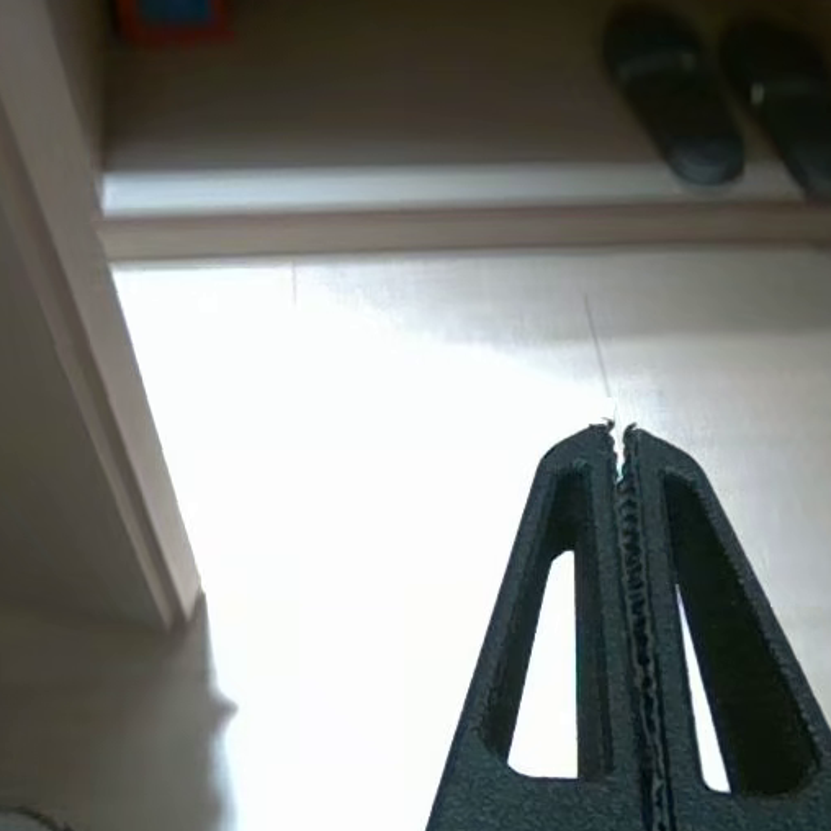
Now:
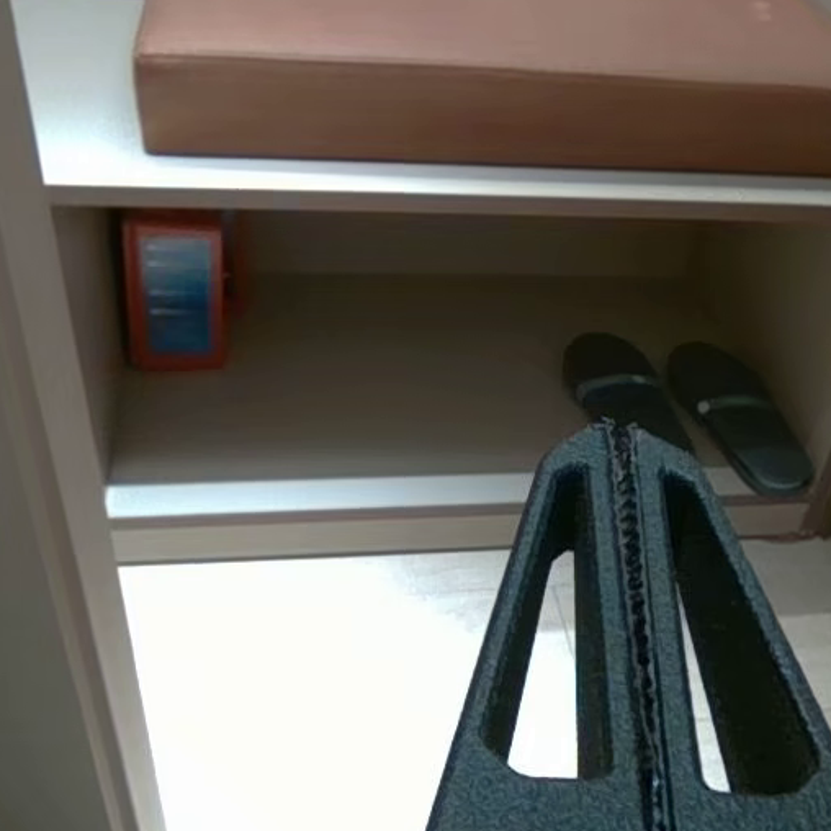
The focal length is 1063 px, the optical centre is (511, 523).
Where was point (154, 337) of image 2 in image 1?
[145, 7]
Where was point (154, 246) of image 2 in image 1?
out of view
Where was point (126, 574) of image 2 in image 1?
[127, 282]
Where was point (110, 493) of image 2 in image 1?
[107, 186]
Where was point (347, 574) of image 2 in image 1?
[365, 279]
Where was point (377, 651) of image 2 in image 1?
[397, 362]
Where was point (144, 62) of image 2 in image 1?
out of view
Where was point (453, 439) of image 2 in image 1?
[479, 127]
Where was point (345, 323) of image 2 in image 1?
out of view
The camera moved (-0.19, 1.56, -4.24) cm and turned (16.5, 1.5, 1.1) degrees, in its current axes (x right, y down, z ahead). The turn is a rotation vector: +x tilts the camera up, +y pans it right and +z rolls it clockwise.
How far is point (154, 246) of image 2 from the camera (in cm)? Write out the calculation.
Same point in image 1: out of view, so can't triangulate
Depth by eye: about 114.9 cm
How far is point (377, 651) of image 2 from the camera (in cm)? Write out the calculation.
Same point in image 1: (397, 362)
Lens distortion: small
With the camera's turn undone = (397, 362) rotated by (-16.5, -1.5, -1.1) degrees = (369, 673)
Parallax in y = 673 - 651 = 22 px
Pixels from centre = 673 - 523 = 150 px
Depth = (focal length * move down - pixels from centre * move ahead) / parallax = (1063 * 1.56 - 150 * (-4.24)) / 22 = (1658.28 - (-636)) / 22 = 2294.28 / 22 = 104.3 cm
